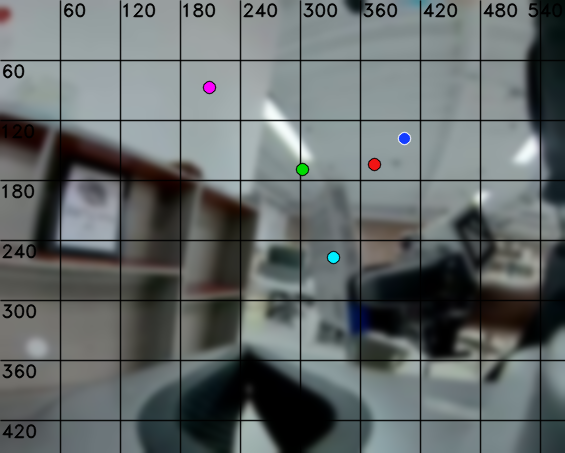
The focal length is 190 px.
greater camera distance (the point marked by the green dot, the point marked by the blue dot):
The point marked by the green dot
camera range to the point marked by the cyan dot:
199 mm
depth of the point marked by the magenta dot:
587 mm
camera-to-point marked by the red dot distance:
3140 mm
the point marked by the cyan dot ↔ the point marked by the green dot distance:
3699 mm
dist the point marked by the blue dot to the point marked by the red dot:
779 mm
